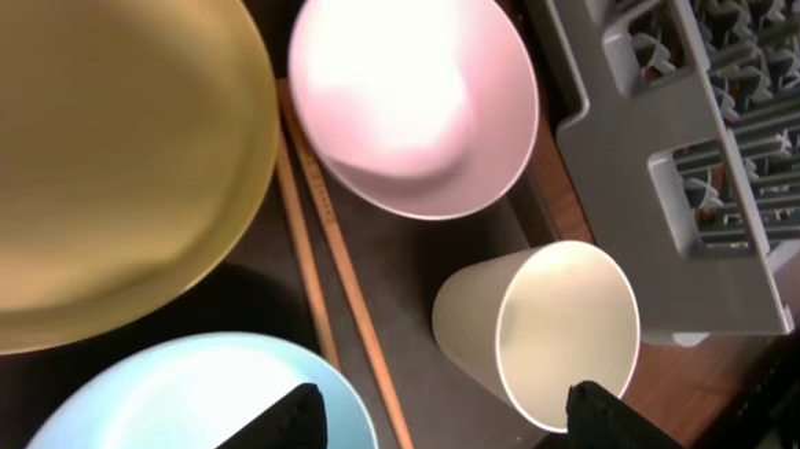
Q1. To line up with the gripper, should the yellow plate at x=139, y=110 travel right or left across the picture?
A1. Right.

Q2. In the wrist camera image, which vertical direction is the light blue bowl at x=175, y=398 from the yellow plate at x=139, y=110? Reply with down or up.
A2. Down.

